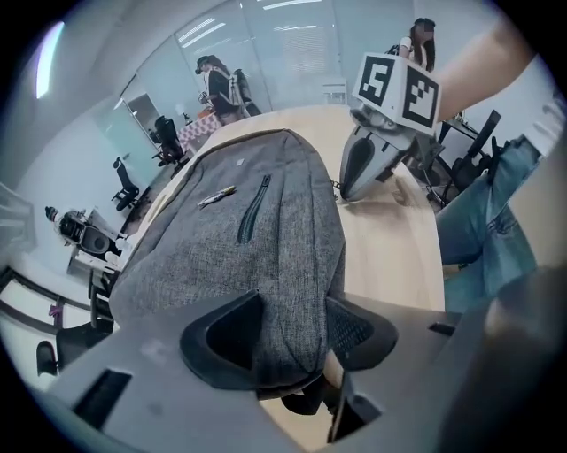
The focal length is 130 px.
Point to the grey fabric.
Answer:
[283,293]

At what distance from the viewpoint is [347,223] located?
0.636 feet

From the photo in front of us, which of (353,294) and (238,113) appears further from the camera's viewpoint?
(238,113)

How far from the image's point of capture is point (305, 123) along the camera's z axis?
1.453 feet

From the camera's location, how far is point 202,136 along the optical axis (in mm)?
1548

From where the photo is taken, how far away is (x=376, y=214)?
192 millimetres

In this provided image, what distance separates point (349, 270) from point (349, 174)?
140mm

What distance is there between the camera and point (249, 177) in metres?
0.23

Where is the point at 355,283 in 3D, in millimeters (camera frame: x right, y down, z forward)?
(87, 73, 149)

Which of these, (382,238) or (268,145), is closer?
(382,238)

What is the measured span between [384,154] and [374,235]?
11.3 cm

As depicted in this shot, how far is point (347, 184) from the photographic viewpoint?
0.19 m

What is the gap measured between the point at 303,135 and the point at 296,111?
0.36 metres

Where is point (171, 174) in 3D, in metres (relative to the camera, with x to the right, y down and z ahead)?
(-2.387, -1.069, 2.174)

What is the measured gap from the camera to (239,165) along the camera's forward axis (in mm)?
264

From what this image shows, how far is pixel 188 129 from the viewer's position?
57.07 inches

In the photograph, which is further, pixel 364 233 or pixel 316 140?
pixel 316 140

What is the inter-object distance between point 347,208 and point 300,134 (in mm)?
335
